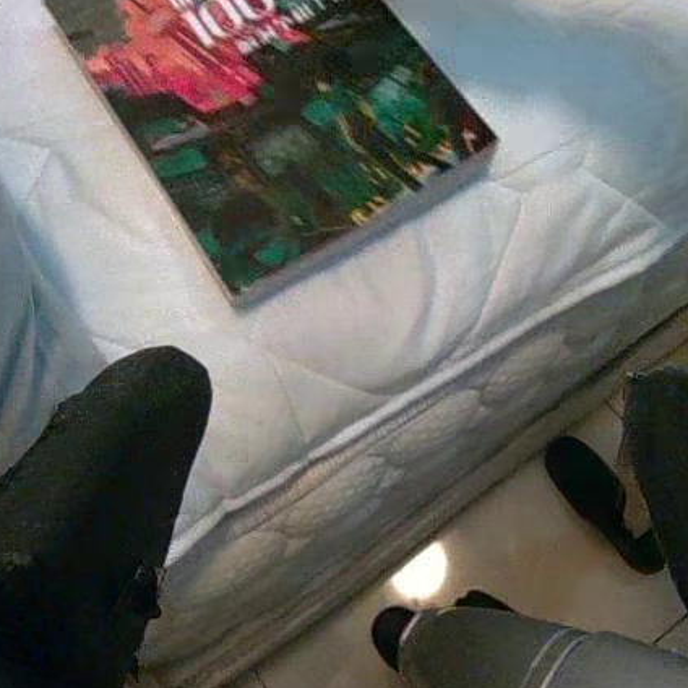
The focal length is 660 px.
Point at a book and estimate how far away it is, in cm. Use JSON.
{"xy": [296, 122], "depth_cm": 31.9}
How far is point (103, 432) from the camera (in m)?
0.074
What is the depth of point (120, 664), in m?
0.073
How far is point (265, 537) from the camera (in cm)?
35.7
